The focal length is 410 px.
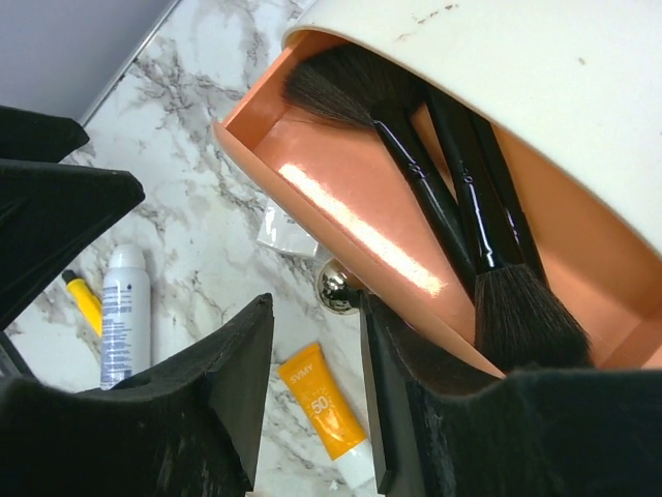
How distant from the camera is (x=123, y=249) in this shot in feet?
1.342

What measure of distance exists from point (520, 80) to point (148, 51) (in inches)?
19.86

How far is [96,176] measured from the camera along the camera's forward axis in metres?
0.136

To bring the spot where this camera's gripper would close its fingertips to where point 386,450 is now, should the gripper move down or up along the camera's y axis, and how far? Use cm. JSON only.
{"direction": "down", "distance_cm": 2.4}

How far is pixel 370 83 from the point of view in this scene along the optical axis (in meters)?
0.185

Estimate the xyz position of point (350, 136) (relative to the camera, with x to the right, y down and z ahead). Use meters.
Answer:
(0.008, -0.055, 0.193)

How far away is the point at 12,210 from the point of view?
0.121 meters

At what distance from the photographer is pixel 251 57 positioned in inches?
17.28

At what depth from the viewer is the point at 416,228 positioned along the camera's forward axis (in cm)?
17.7

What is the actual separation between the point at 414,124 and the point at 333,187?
1.83 inches

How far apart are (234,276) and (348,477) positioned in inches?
8.19

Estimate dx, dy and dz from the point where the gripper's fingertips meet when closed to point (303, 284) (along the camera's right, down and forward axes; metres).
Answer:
(-0.023, 0.011, 0.234)

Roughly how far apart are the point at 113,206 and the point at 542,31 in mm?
145

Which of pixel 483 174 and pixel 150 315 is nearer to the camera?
pixel 483 174

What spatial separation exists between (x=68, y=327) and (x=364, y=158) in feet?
1.404

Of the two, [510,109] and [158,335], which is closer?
[510,109]

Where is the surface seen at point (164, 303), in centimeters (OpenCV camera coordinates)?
(-17.6, 5.5, 42.1)

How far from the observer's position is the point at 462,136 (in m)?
0.160

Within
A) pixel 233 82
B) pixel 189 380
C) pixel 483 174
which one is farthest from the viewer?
pixel 233 82

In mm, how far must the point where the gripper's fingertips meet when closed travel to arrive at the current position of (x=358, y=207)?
56

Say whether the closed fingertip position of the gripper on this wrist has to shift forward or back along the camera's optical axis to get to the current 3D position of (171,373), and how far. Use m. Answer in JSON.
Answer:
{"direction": "back", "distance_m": 0.070}

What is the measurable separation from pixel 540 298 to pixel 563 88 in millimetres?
69

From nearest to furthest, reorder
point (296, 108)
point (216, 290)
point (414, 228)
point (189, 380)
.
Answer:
point (189, 380) → point (414, 228) → point (296, 108) → point (216, 290)

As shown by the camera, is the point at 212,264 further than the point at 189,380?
Yes

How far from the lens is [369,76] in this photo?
0.185 meters

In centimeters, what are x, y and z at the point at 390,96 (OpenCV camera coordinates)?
(2.6, -7.0, 18.4)

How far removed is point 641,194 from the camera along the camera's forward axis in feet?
0.328
